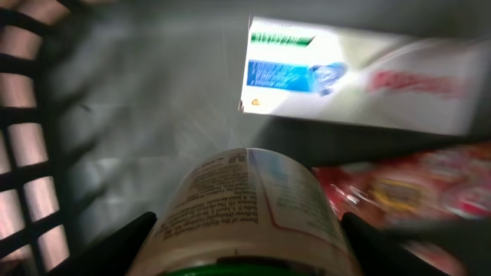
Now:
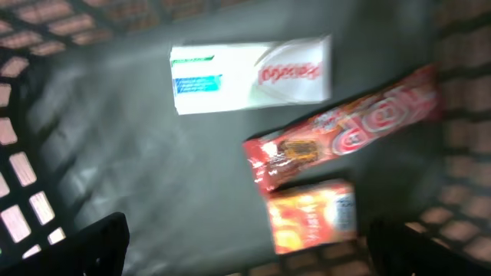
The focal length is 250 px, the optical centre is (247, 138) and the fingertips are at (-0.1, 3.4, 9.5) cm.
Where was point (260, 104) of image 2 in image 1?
[360, 121]
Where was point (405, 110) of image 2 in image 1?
out of view
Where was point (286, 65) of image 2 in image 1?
[412, 73]
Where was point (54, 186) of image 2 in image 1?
[64, 170]
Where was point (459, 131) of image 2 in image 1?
out of view
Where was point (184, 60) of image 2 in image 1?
[268, 38]
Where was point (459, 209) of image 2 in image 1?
out of view
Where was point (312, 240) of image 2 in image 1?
out of view
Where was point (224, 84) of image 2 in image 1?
[316, 84]
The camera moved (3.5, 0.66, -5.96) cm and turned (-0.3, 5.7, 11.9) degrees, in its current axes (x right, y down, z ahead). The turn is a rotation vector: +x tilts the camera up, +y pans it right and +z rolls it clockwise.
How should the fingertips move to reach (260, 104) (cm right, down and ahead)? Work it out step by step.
In image 1: (360, 121)
Lens distortion: small
Without the rotation = (360, 121) rotated by (0.3, -5.7, -11.9) degrees = (326, 101)
Shift in x = 326 − 260 = 66 px
Pixels from centre = 326 − 247 = 79 px
Depth = (focal length × move right − pixels from centre × move ahead) / shift = (250 × 3.5 − 79 × (-5.96)) / 66 = (875 − (-470.84)) / 66 = 1345.84 / 66 = 20.4 cm
Right of the camera = (x − centre x) × depth / focal length = (260 − 247) × 20.4 / 250 = 1.1 cm
Down from the camera = (y − centre y) × depth / focal length = (104 − 138) × 20.4 / 250 = -2.8 cm
From the fingertips = (right, down, depth) − fingertips = (1.1, -2.8, 20.4) − (-0.1, 3.4, 9.5) = (1.2, -6.2, 10.9) cm
Would the fingertips close on that exact spot? no
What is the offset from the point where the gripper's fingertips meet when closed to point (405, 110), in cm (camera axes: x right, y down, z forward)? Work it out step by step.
In image 1: out of view, so can't triangulate
Depth ≈ 21.6 cm
Right of the camera ≈ 13.8 cm
Down from the camera ≈ -2.4 cm
From the fingertips = (right, down, depth) − fingertips = (13.8, -2.4, 21.6) − (-0.1, 3.4, 9.5) = (13.9, -5.8, 12.1) cm
Would the fingertips close on that exact spot? no
